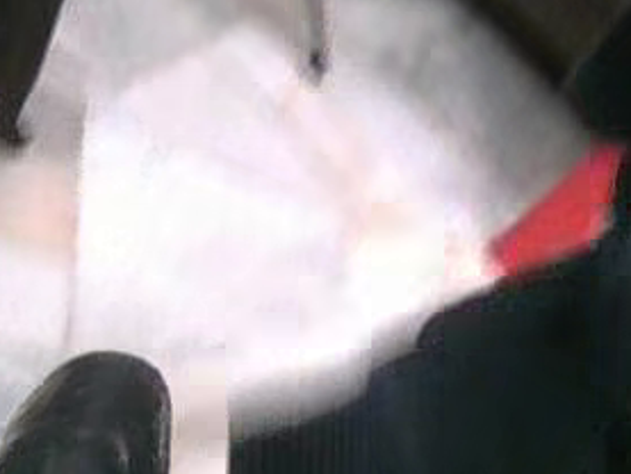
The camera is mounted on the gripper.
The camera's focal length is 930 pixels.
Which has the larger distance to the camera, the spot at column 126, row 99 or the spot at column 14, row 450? The spot at column 126, row 99.
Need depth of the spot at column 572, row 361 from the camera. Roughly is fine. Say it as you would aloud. Ten centimetres.
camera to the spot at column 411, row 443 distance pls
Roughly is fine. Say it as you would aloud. Ten centimetres.
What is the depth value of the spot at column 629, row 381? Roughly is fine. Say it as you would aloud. Ten centimetres.
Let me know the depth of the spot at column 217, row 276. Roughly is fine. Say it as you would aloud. One hundred two centimetres.
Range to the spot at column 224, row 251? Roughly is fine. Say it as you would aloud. One hundred five centimetres.
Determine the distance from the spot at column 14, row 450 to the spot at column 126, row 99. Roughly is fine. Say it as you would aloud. One hundred ten centimetres.
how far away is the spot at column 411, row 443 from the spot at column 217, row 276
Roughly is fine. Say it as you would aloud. Ninety-three centimetres.
